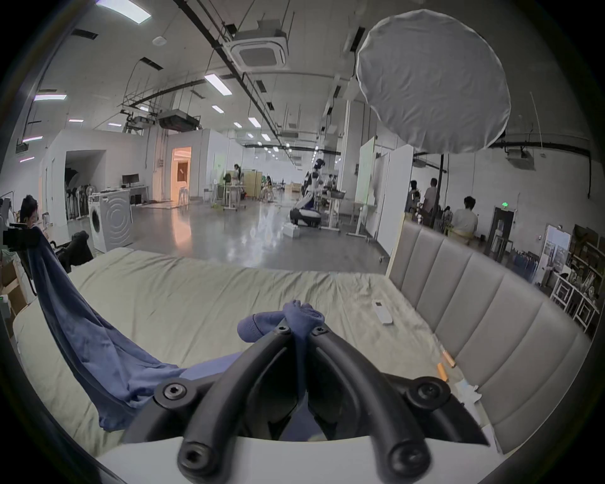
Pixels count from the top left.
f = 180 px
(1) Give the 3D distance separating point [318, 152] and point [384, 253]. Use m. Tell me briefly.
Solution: The direct distance between point [318, 152] and point [384, 253] works out to 5.39 metres.
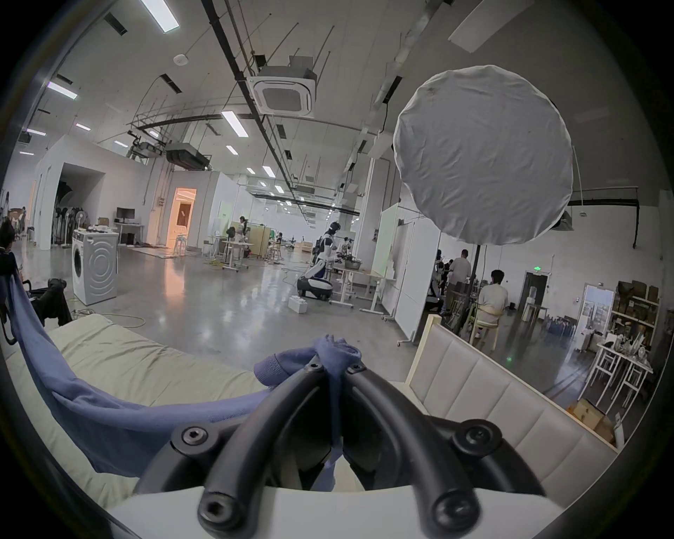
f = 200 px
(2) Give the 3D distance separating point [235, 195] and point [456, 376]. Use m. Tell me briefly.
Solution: The direct distance between point [235, 195] and point [456, 376] works out to 8.32 metres.
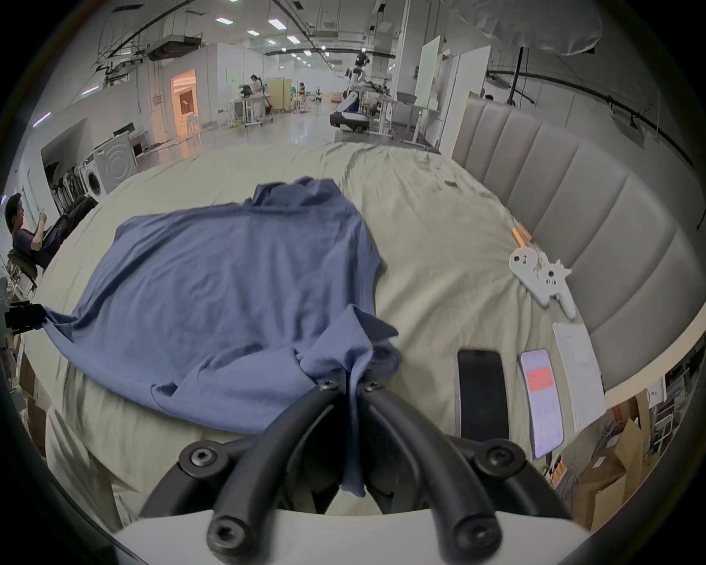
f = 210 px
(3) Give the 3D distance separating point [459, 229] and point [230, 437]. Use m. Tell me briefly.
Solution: The direct distance between point [459, 229] and point [230, 437] works out to 0.53 metres.
